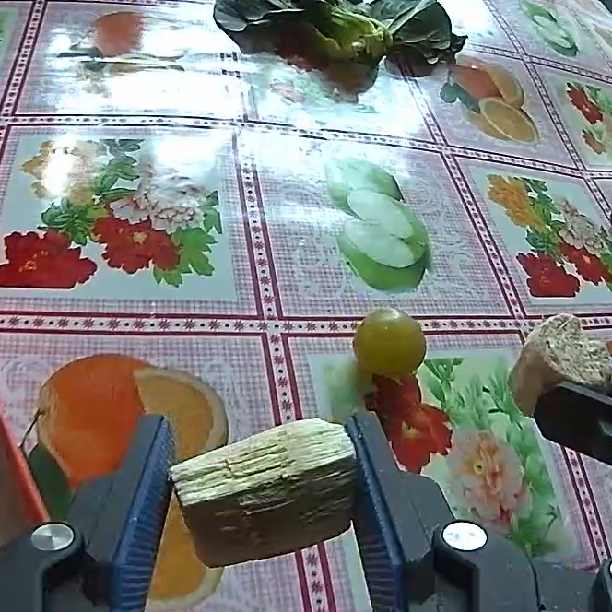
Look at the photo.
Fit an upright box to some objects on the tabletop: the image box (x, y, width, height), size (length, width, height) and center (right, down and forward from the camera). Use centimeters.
green grape: [353, 309, 73, 70], [2.7, 1.7, 2.1], [3.1, 1.7, 21.6] cm

